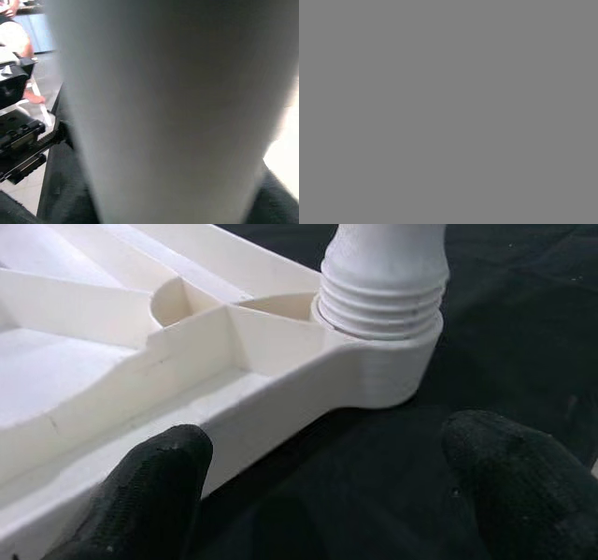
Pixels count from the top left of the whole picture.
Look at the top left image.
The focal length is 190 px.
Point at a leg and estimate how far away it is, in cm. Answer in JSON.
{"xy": [173, 112], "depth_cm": 4.5}
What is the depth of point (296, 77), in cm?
4.2
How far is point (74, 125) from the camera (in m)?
0.056
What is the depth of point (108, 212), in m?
0.065
